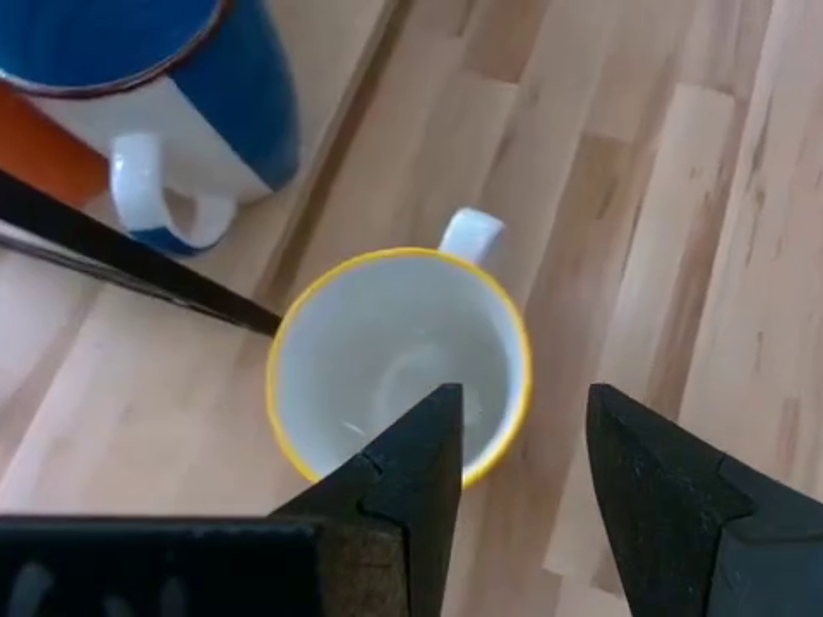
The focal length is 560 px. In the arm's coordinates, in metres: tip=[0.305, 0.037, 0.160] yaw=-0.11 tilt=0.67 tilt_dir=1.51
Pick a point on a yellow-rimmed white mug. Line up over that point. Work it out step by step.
Yellow-rimmed white mug: at (396, 364)
Spot straight below the gripper: (519, 463)
Gap right in the image ≈ -0.061 m
Gap up in the image ≈ 0.048 m
Image right, in the arm's axes = (cos(yaw), sin(yaw)) = (cos(-0.11), sin(-0.11)) = (0.994, -0.110)
Image up, in the arm's axes = (-sin(yaw), cos(yaw)) = (0.110, 0.994)
Move = gap right × image right + gap up × image up = -0.061 × (0.994, -0.110) + 0.048 × (0.110, 0.994) = (-0.055, 0.054) m
Target = tip + move = (0.305, 0.037) + (-0.055, 0.054) = (0.250, 0.091) m
Distance to move = √((-0.055)² + 0.054²) = 0.077 m
Lined up before moving (within 0.02 m)? 0.077 ≥ 0.02, so no
